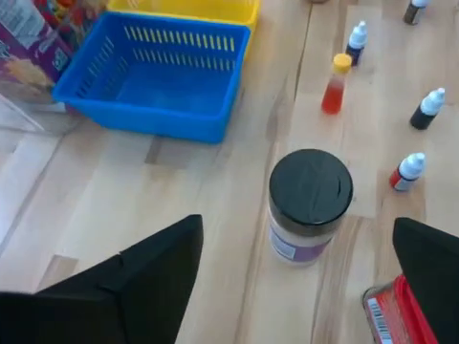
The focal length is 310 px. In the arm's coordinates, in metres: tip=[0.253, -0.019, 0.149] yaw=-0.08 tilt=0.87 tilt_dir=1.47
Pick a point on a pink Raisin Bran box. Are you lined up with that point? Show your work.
Pink Raisin Bran box: pixel (16, 52)
Going straight down, the gripper lands at: (281, 296)
Gap right in the picture ~ -0.213 m
Gap up in the picture ~ 0.169 m
Picture right, in the arm's axes = (cos(yaw), sin(yaw)) = (cos(-0.08), sin(-0.08)) = (0.997, -0.080)
Picture up, in the arm's axes = (-sin(yaw), cos(yaw)) = (0.080, 0.997)
Move = gap right * picture right + gap up * picture up = -0.213 * (0.997, -0.080) + 0.169 * (0.080, 0.997) = (-0.199, 0.186) m
New position = tip + move = (0.253, -0.019) + (-0.199, 0.186) = (0.054, 0.167) m
Distance to move = sqrt((-0.199)**2 + 0.186**2) = 0.272 m
Lined up (within 0.02 m)? 0.272 >= 0.02, so no
